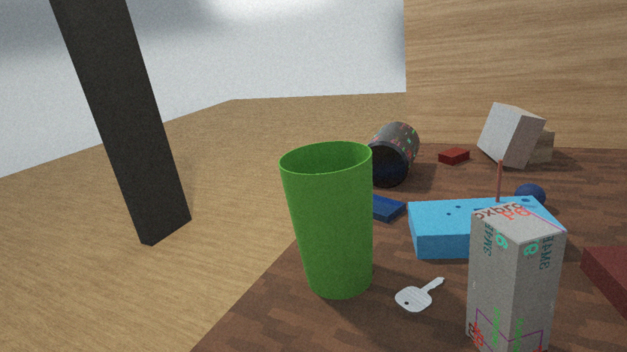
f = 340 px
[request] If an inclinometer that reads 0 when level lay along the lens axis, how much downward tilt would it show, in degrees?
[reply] 23 degrees.
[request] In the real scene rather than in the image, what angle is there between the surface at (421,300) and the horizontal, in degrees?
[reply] 0 degrees.
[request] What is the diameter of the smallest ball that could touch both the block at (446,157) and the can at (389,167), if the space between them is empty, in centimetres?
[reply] 3 centimetres.
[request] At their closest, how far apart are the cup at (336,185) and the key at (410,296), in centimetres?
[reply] 3 centimetres.
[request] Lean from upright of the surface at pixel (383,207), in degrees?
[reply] 90 degrees.
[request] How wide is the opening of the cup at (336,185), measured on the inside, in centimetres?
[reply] 8 centimetres.
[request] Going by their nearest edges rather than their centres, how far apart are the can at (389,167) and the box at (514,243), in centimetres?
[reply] 24 centimetres.
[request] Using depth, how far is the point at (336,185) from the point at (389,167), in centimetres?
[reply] 25 centimetres.
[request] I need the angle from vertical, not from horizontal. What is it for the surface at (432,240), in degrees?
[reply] 0 degrees.
